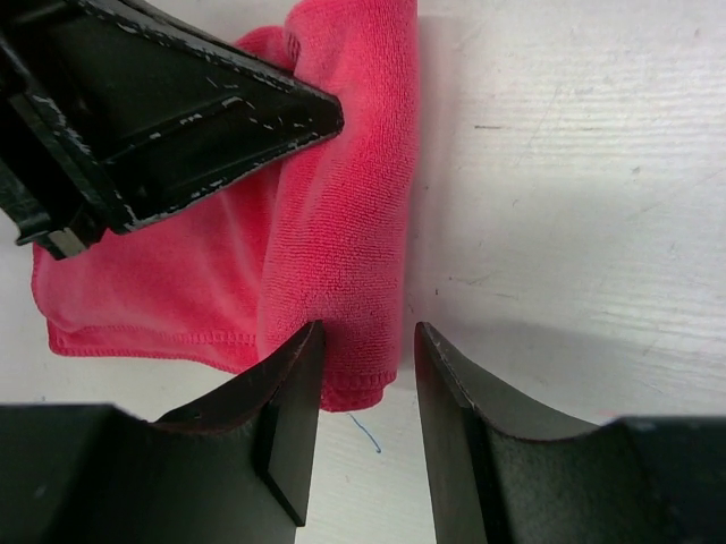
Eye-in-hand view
[INFO] sensor-to-point at x=498, y=295 distance: 17.4cm
[INFO] viewer distance to the point at x=642, y=172: 14.7cm
[INFO] the point at x=145, y=300 vs the point at x=301, y=67 farther: the point at x=145, y=300
[INFO] the point at x=599, y=402 depth value: 16.7cm
[INFO] the point at x=507, y=332 distance from lens: 17.6cm
[INFO] measured distance the point at x=301, y=67 to the point at x=642, y=172: 12.0cm
